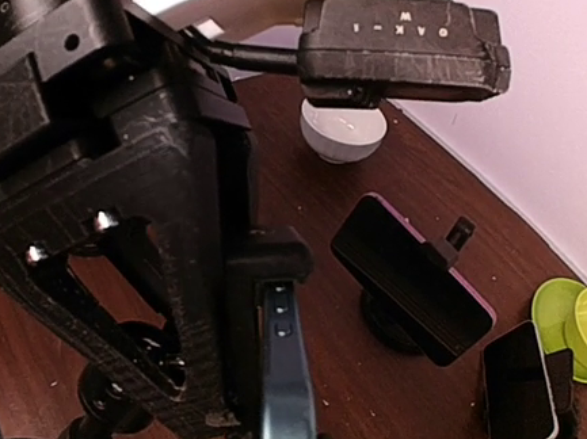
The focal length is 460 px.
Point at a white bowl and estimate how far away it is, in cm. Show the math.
Location: (340, 134)
Edge pixels: (301, 129), (381, 140)
Apparent size = √((381 - 301)² + (140 - 129)²) = 81 px
Physical size ≈ 10.6 cm
Distance from the camera = focal length · physical size / apparent size = 460 · 10.6 / 81 = 60.2 cm
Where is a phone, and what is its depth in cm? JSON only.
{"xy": [521, 412], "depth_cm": 35.9}
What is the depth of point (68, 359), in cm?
39.8
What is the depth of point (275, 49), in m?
0.11
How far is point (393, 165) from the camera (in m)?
0.65
